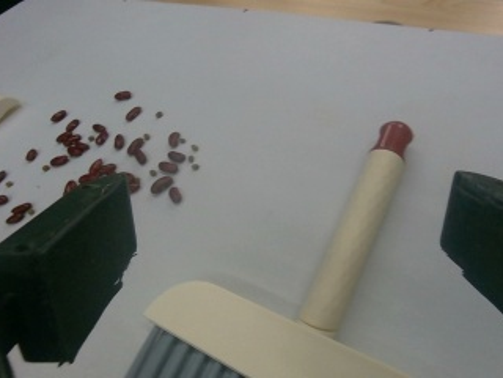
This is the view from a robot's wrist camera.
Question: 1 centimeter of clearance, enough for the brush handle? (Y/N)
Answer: N

